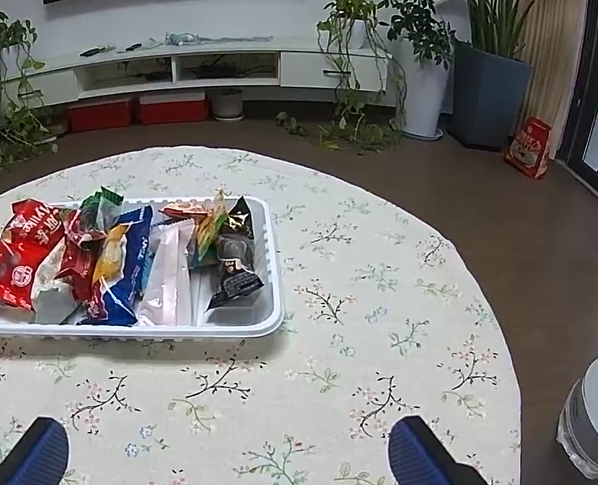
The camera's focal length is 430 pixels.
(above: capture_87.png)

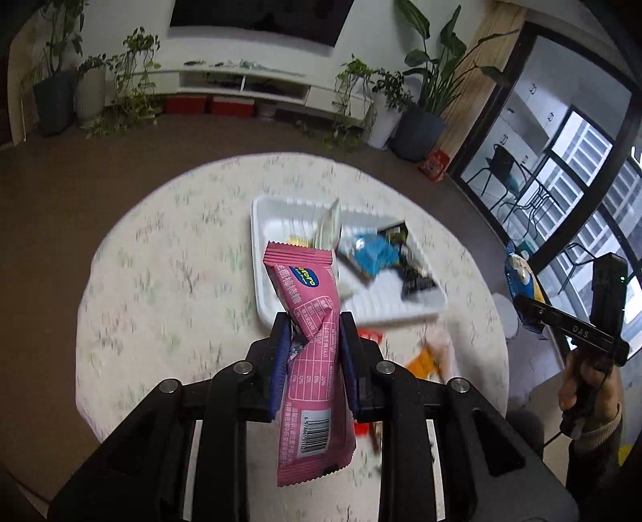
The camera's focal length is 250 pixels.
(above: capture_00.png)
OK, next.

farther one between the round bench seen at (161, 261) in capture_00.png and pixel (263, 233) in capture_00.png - Pixel (263, 233) in capture_00.png
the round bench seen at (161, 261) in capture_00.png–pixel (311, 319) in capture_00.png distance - 248 mm
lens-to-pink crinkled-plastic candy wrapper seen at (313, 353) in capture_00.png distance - 98 mm
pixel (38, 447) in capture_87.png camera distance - 76 mm
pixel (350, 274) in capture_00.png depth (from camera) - 351 mm
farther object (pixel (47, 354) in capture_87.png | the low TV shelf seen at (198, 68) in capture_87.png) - The low TV shelf seen at (198, 68) in capture_87.png
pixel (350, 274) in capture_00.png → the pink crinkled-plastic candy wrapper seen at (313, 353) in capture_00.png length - 259 mm
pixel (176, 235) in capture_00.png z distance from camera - 297 mm
